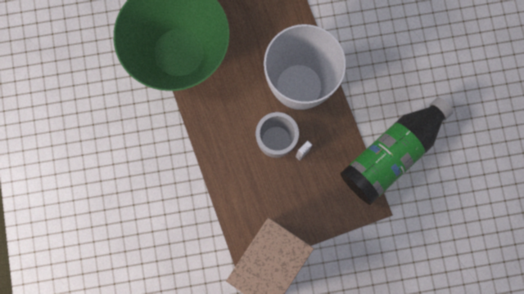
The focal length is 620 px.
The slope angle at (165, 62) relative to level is 0°.
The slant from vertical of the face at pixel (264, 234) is 90°.
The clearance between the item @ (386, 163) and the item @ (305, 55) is 0.086 metres.
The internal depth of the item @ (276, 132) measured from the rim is 0.057 metres.
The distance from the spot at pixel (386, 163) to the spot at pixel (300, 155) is 0.111 metres.
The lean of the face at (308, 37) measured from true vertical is 7°.
